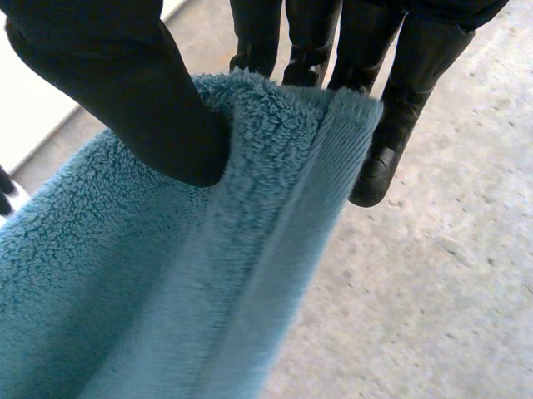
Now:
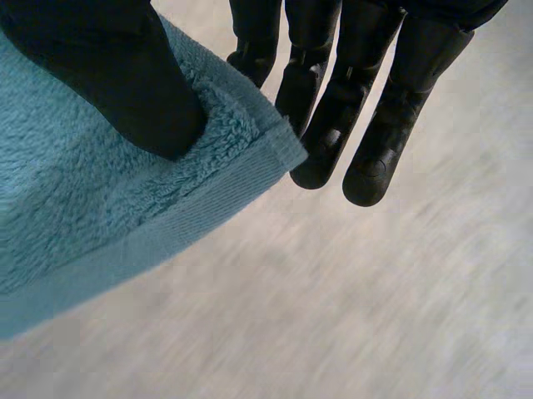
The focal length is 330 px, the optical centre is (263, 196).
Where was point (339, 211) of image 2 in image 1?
[518, 202]
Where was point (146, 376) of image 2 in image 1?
[338, 338]
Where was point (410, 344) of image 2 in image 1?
out of view
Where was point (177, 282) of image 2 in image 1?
[359, 265]
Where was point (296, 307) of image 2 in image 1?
[472, 293]
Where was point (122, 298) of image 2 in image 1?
[315, 276]
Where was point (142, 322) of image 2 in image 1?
[333, 295]
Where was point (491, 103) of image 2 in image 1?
out of view
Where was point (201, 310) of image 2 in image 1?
[381, 289]
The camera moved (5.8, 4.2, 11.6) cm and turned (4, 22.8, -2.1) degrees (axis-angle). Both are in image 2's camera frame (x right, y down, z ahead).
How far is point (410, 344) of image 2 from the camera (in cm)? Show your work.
Same point in image 1: out of view, so can't triangulate
Depth ≈ 56.5 cm
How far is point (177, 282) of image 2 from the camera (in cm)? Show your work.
Same point in image 1: (359, 265)
Lens distortion: small
Without the rotation = (359, 265) rotated by (-4, -22.8, 2.1) degrees = (222, 288)
Disparity in x = 222 - 177 = 45 px
Pixels from centre = 222 - 263 = -41 px
Depth = (focal length · move right - pixels from centre · move ahead) / disparity = (330 · 5.8 - (-41) · 11.6) / 45 = (1914 - (-475.6)) / 45 = 2389.6 / 45 = 53.1 cm
